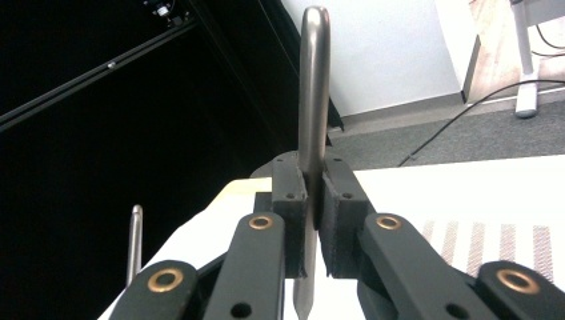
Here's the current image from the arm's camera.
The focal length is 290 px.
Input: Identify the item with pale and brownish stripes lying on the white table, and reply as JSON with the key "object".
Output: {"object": "striped cloth"}
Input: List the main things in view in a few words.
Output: gripper, metal utensils, white table, striped cloth, cable
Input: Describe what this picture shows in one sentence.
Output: A dark two-fingered gripper holds a slim, shiny metal utensil upright over a white table, with a striped cloth on the right and a black backdrop on the left.
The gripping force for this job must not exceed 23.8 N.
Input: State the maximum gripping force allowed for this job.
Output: 23.8 N
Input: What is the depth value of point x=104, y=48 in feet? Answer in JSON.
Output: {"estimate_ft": 4}
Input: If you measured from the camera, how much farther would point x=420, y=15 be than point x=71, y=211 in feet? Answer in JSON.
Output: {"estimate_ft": 1}
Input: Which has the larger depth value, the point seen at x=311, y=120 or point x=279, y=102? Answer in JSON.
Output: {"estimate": "point x=279, y=102"}
